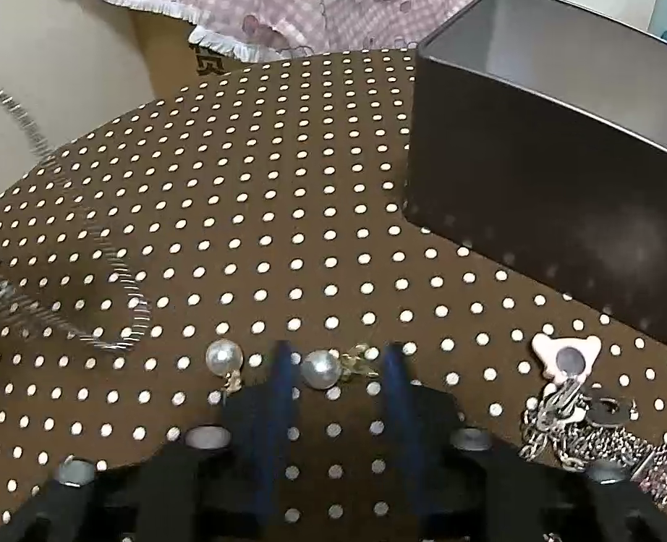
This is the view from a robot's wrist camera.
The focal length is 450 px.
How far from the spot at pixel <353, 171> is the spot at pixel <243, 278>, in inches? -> 2.6 inches
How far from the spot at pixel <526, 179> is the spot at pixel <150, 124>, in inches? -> 7.4 inches
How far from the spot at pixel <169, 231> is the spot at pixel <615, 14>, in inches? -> 56.6 inches
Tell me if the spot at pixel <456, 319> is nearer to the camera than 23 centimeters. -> yes
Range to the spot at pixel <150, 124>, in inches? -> 8.4 inches
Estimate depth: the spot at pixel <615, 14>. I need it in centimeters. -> 98.4 centimeters
